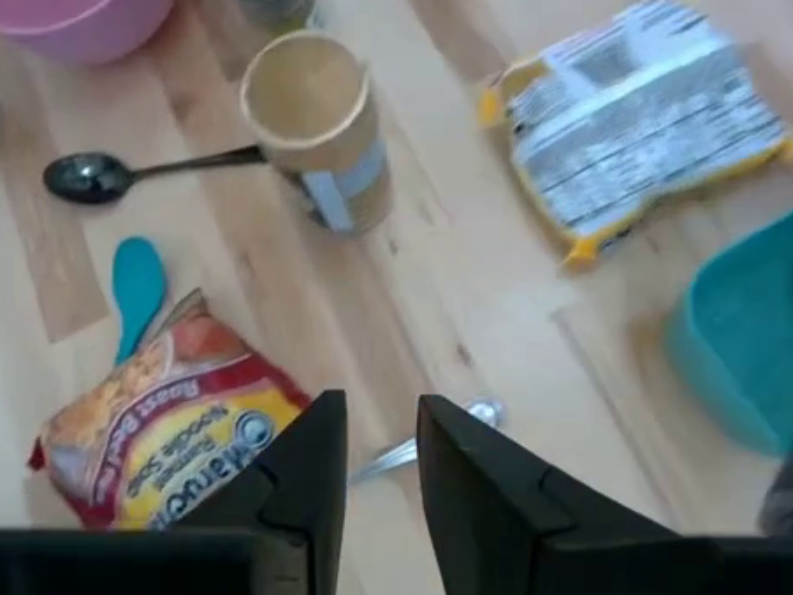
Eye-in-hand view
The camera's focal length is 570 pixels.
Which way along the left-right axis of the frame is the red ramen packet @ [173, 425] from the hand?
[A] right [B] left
B
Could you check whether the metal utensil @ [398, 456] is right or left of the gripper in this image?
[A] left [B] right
B
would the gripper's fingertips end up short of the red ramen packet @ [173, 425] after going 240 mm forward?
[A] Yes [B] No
B
